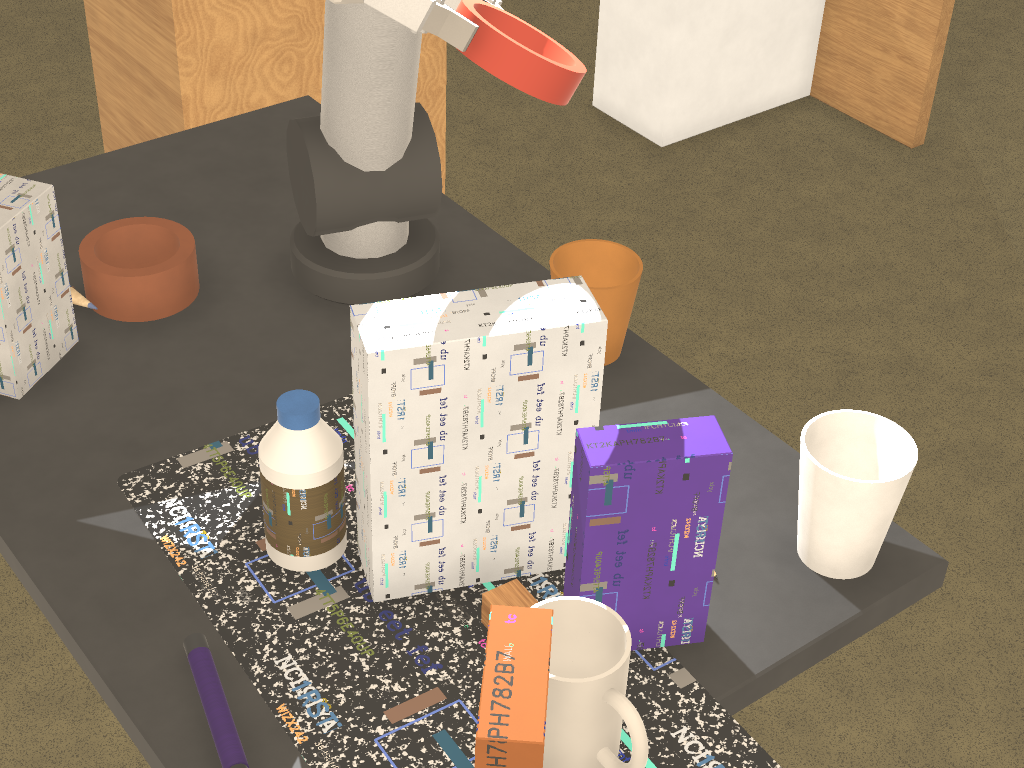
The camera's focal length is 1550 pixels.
(1) What's the front-to-back distance from the mug seen at [591, 700] to the cup seen at [846, 505], relative to the camera in cm? Reply in plain English.
Solution: The depth gap between the mug seen at [591, 700] and the farther cup seen at [846, 505] is 15.4 centimeters.
(2) Estimate the distance from the camera to the box seen at [470, 431]. (in cm) Reply in plain English.
Solution: The depth of the box seen at [470, 431] is 104.2 centimeters.
(3) Compute the depth of the spot at [226, 700] in camera coordinates. (in cm) Reply in plain English.
Solution: The spot at [226, 700] is at a depth of 102.2 centimeters.
